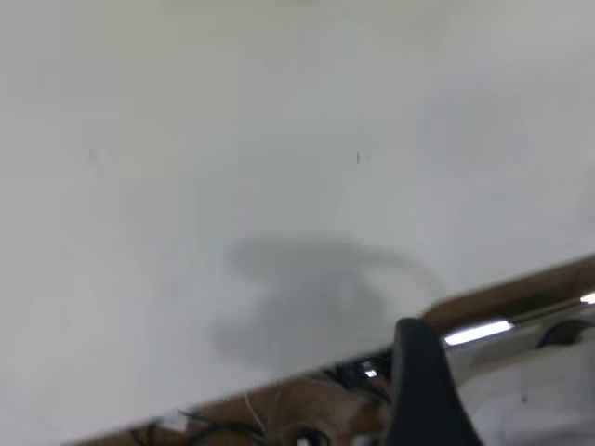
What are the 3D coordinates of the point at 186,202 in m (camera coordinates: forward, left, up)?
(0.466, 0.096, 0.023)

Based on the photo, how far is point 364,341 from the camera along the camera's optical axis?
0.457 metres

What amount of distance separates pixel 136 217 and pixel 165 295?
0.225ft

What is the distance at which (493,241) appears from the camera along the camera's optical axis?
1.490 feet

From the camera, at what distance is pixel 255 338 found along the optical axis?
46.2 centimetres

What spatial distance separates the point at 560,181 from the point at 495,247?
72 mm

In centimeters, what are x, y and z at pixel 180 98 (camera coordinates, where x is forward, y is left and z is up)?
(46.9, 10.1, 10.8)

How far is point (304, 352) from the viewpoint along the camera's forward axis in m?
0.459

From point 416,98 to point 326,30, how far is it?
92 mm

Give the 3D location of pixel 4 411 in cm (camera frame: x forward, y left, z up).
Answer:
(47.1, 24.6, -14.9)

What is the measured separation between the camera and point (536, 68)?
0.457 m

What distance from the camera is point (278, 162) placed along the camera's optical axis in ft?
1.521

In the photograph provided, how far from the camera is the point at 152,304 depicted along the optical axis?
46.6 centimetres

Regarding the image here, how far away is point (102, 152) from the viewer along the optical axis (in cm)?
47.0

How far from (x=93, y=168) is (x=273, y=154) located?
14.9 cm

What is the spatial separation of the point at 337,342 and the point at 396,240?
0.313ft

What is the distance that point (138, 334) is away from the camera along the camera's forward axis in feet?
1.530

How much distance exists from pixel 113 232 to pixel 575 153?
37.5cm
